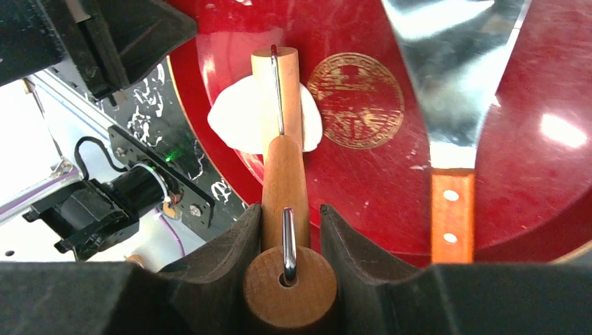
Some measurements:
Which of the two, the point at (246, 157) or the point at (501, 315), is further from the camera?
It would be the point at (246, 157).

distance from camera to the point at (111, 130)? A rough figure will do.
I'd say 0.44 m.

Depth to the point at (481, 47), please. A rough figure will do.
The camera is 0.15 m from the point at (481, 47).

